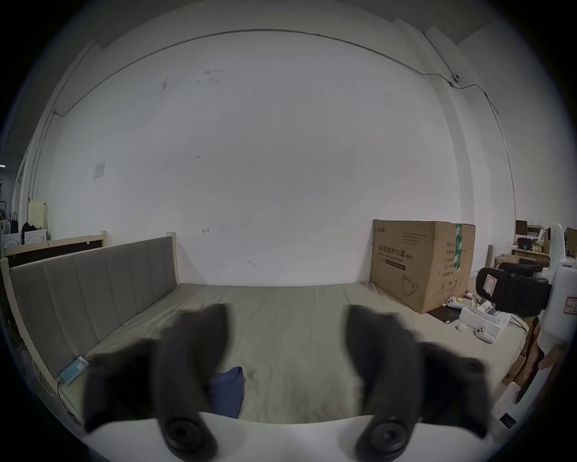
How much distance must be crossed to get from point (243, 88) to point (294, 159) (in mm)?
797

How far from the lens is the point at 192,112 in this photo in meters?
1.023

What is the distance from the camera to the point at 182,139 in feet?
3.402

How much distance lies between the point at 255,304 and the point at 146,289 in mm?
627

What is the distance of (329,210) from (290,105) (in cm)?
89.0

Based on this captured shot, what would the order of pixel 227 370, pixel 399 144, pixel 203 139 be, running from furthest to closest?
pixel 399 144 → pixel 203 139 → pixel 227 370

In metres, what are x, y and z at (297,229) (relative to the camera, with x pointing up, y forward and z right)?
(0.015, 1.182, 0.064)

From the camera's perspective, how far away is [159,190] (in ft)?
3.431

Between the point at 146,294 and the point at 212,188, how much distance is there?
804mm

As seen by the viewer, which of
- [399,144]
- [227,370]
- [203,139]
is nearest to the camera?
[227,370]

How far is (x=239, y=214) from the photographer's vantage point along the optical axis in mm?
1132

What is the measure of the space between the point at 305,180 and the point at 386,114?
107.5 cm

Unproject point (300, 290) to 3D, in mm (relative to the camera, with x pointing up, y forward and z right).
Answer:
(-394, 1104, 80)

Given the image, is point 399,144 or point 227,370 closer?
point 227,370

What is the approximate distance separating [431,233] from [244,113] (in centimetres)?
145.2

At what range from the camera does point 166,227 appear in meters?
1.073

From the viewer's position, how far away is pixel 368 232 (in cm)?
124.0

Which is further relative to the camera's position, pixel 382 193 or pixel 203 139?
pixel 382 193

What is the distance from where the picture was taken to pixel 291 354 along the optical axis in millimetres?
499

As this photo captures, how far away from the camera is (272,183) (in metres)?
1.142

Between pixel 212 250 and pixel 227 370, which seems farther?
pixel 212 250

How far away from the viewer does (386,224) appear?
3.529 ft

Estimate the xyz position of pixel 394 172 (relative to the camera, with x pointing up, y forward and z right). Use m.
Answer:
(0.509, 1.222, 0.904)
